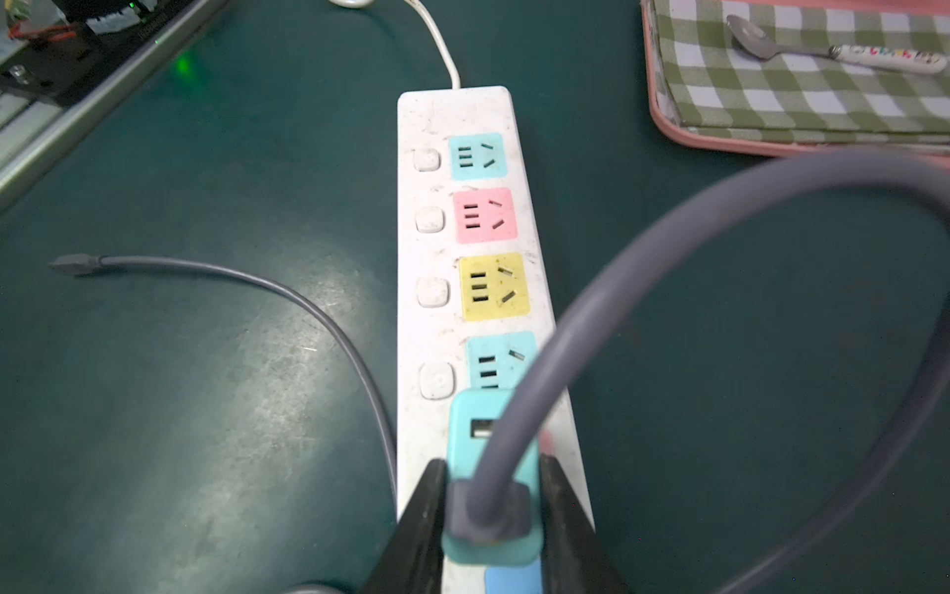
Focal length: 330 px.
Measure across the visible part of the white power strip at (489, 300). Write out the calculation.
True size ≈ 7.6 cm
Opposite edges: (398, 300), (550, 301)
Size in the image = √((550 - 398)² + (301 - 300)²) = 152 px
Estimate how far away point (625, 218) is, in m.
0.235
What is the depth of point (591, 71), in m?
0.300
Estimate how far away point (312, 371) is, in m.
0.186
